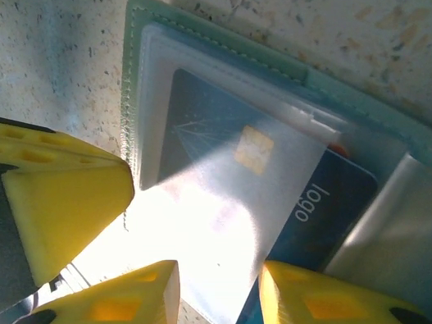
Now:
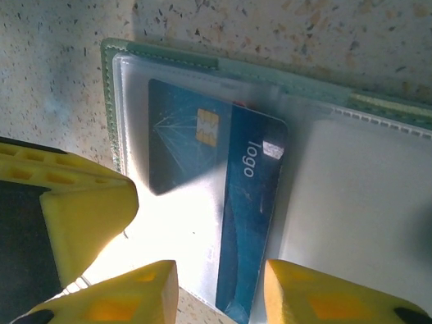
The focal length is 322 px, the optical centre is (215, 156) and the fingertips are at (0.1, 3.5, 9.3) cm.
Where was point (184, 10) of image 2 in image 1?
[214, 11]
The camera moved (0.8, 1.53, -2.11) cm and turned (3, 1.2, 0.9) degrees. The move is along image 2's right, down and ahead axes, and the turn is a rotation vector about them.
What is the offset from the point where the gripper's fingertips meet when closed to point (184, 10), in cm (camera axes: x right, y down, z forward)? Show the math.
In image 1: (214, 11)
Lens distortion: small
Without the rotation = (214, 11) rotated by (-3, -1.2, -0.9) degrees = (205, 31)
Disparity in x = 205 − 184 = 21 px
Pixels from centre = 205 − 215 = -10 px
Depth = (focal length × move right − pixels from centre × move ahead) / disparity = (322 × 0.8 − (-10) × (-2.11)) / 21 = (257.6 − 21.1) / 21 = 236.5 / 21 = 11.3 cm
Right of the camera = (x − centre x) × depth / focal length = (184 − 215) × 11.3 / 322 = -1.1 cm
Down from the camera = (y − centre y) × depth / focal length = (10 − 156) × 11.3 / 322 = -5.1 cm
From the fingertips = (right, down, depth) − fingertips = (-1.1, -5.1, 11.3) − (0.1, 3.5, 9.3) = (-1.2, -8.6, 2.0) cm
Would the fingertips close on that exact spot? no
